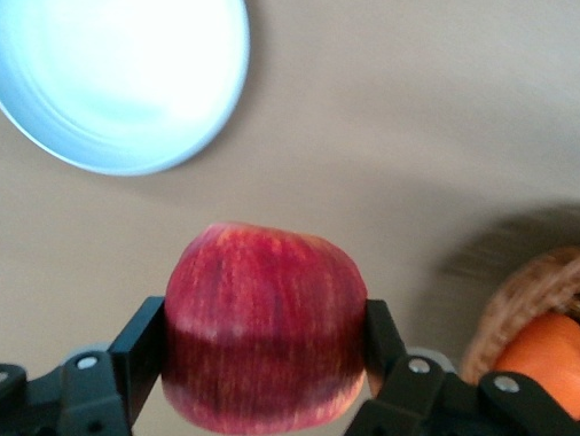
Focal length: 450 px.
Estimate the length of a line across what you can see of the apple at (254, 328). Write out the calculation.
True size ~ 6.1 cm
Edge pixels: (166, 325), (362, 333)
Size in the image = sqrt((362 - 166)**2 + (333 - 325)**2) = 196 px
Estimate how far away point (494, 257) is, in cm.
35.8
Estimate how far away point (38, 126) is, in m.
0.34
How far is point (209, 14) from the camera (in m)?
0.31
